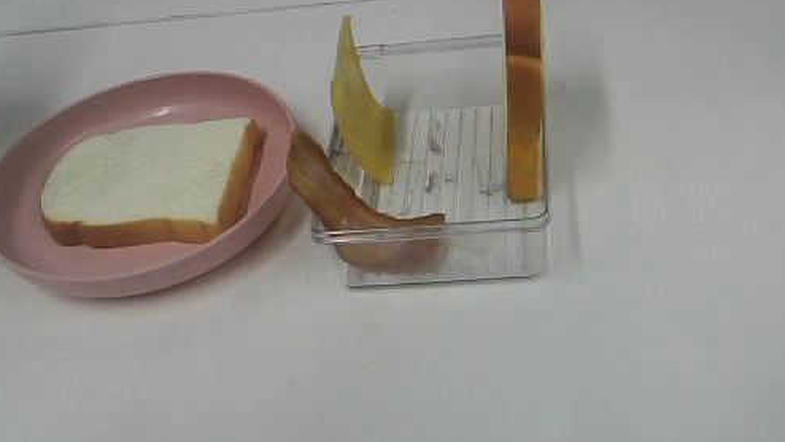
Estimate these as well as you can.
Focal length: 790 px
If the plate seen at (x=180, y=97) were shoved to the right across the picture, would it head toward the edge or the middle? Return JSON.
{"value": "the middle"}
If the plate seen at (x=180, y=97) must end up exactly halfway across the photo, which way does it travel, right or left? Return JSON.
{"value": "right"}
